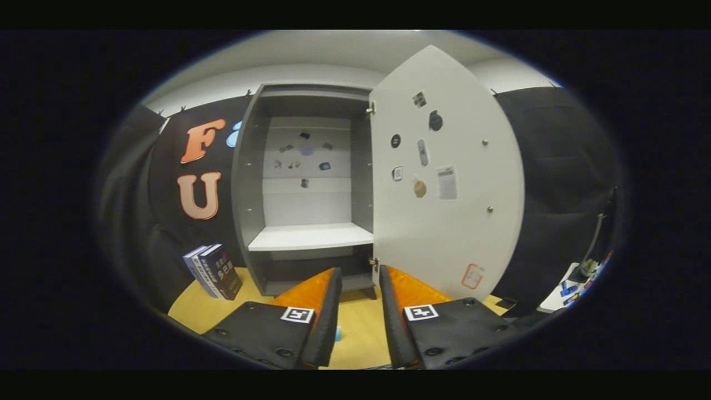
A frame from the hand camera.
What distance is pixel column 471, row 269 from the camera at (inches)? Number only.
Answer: 8.8
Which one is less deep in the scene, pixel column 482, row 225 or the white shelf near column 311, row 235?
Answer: pixel column 482, row 225
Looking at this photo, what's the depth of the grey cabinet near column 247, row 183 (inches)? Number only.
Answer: 18.2
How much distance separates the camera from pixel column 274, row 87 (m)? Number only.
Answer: 0.408
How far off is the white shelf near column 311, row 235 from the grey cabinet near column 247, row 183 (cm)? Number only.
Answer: 28.3
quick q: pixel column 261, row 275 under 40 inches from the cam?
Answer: yes
